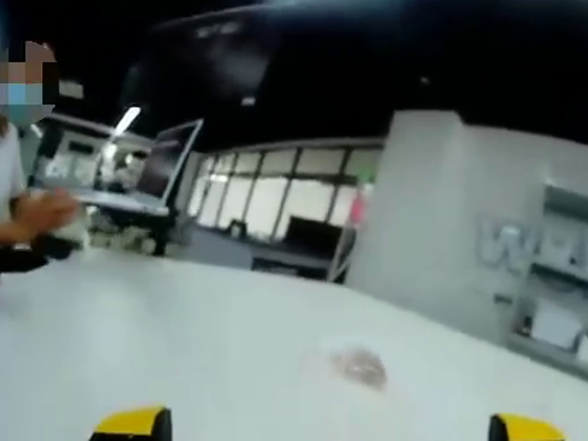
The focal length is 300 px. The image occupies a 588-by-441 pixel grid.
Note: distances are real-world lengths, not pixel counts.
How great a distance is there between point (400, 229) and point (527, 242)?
124.7 cm

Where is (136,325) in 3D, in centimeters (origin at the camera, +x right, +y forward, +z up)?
(-19.7, 31.5, -11.8)

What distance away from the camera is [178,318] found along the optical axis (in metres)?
0.39

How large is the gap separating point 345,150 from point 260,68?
382.9 cm

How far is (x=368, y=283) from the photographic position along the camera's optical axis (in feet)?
9.39

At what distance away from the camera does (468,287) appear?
227.3cm

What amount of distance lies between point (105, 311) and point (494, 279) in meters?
2.72

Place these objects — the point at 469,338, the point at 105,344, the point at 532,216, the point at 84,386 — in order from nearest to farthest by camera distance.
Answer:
the point at 84,386, the point at 105,344, the point at 469,338, the point at 532,216

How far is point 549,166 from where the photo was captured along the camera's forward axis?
200.5cm

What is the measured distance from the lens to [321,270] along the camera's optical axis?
9.588 ft

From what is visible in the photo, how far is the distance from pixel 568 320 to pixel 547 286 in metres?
0.46

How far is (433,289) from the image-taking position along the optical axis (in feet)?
8.11

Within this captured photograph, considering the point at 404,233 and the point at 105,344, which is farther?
the point at 404,233

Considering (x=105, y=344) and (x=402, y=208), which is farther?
(x=402, y=208)

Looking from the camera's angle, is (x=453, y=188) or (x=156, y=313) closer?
(x=156, y=313)

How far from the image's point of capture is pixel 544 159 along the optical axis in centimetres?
204.3

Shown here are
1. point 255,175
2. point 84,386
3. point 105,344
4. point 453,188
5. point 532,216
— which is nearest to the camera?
point 84,386

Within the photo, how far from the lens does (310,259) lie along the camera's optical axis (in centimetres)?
280.0

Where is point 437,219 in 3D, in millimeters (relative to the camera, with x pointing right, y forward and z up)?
(1338, 2597, 46)

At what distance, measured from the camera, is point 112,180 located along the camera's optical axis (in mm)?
5102

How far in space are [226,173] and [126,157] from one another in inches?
85.21

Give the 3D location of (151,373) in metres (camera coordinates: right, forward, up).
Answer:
(-0.135, 0.225, -0.132)

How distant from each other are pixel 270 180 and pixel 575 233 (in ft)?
14.82
